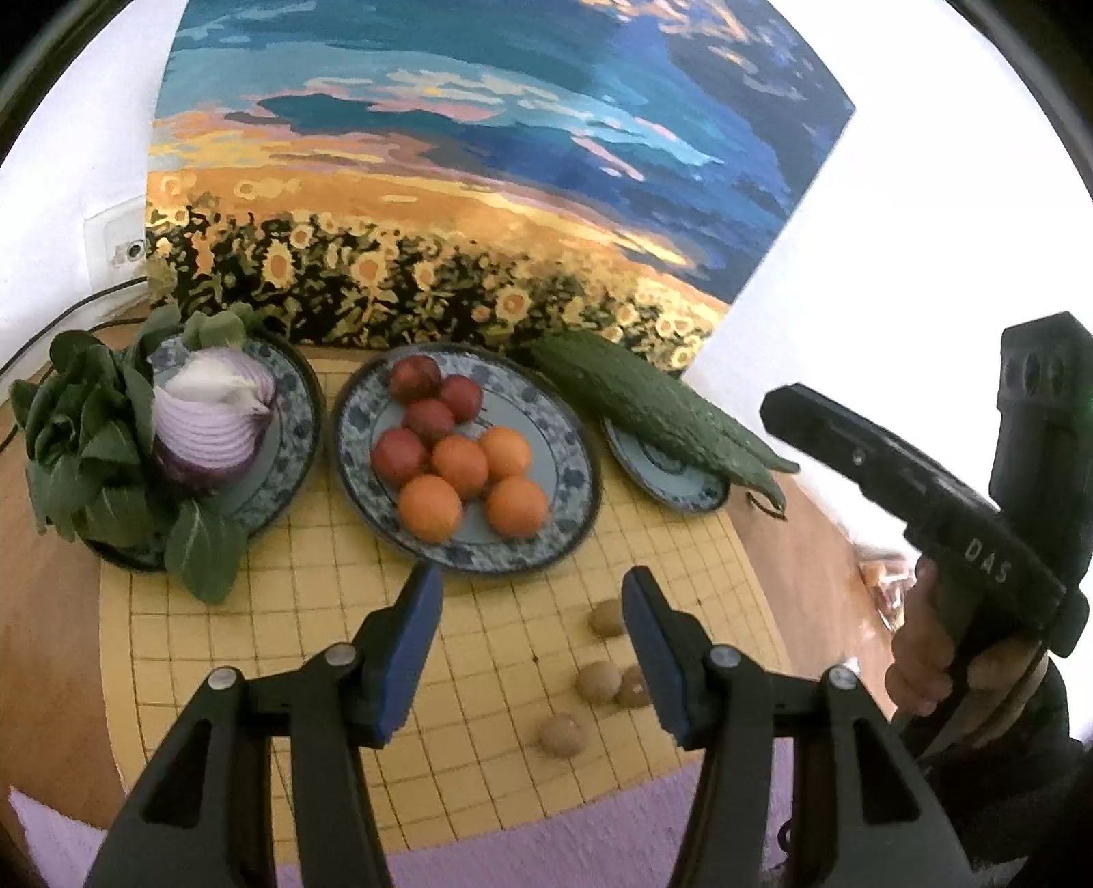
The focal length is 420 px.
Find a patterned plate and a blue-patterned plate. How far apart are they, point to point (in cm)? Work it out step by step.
Patterned plate: at (563, 458), depth: about 29.3 cm
Blue-patterned plate: at (256, 497), depth: about 18.5 cm
Offset in the image plane: about 16.8 cm
Depth offset = 29.3 - 18.5 = 10.8 cm
Total distance = sqrt(offset in the image plane^2 + depth offset^2) = sqrt(16.8^2 + 10.8^2) = 20.0 cm
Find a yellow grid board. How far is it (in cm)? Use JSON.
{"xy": [464, 769], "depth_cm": 16.2}
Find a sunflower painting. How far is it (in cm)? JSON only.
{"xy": [381, 174], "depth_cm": 19.3}
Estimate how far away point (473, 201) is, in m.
0.227
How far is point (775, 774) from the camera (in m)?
0.210
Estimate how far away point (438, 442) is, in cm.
22.7
